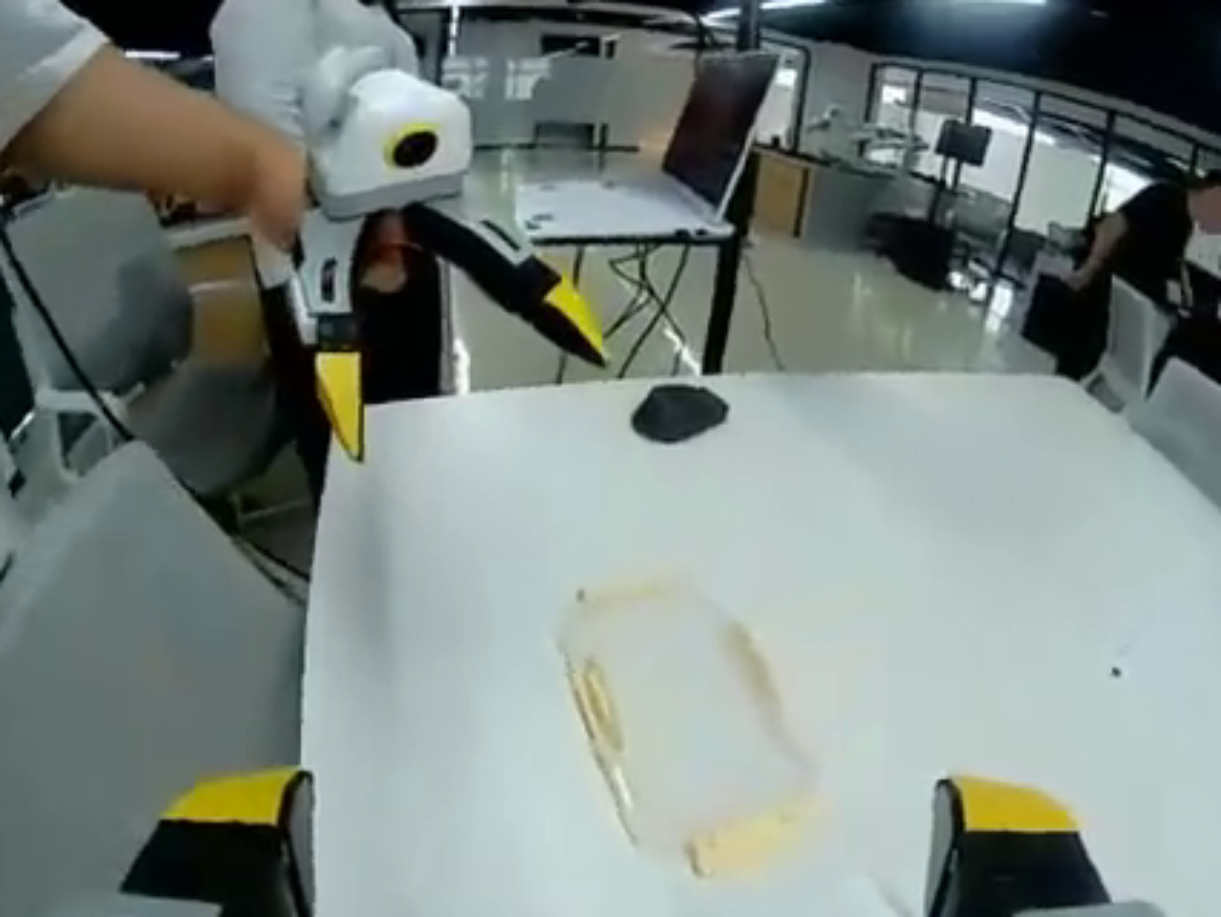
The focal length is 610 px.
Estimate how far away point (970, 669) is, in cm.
36.7
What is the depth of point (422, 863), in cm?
24.6
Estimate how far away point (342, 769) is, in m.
0.28
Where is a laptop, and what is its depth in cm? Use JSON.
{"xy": [720, 130], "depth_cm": 69.3}
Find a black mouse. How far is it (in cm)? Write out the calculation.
Position in the image: (680, 414)
Edges: (631, 414), (726, 414)
Apparent size = 726 − 631 = 95 px
True size ≈ 9.6 cm
Depth = focal length × true size ÷ apparent size = 610 × 9.6 ÷ 95 = 61.6 cm
